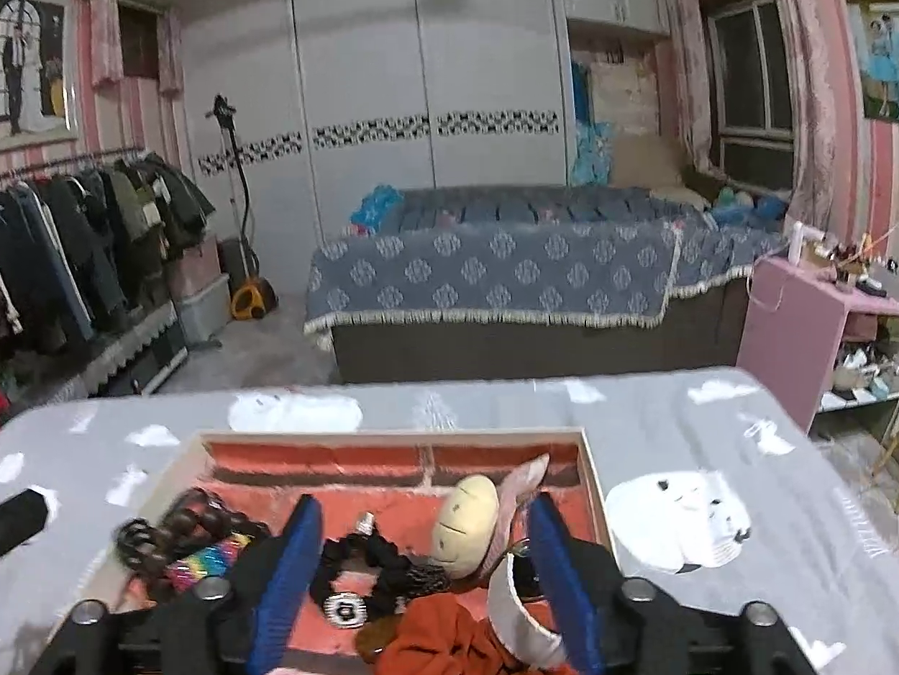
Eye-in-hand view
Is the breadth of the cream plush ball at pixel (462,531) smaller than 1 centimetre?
No.

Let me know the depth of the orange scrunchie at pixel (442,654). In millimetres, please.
175 millimetres.

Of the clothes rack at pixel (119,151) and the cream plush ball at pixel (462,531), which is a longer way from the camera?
The clothes rack.

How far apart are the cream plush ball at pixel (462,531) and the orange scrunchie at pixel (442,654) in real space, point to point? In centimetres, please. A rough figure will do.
7 centimetres.

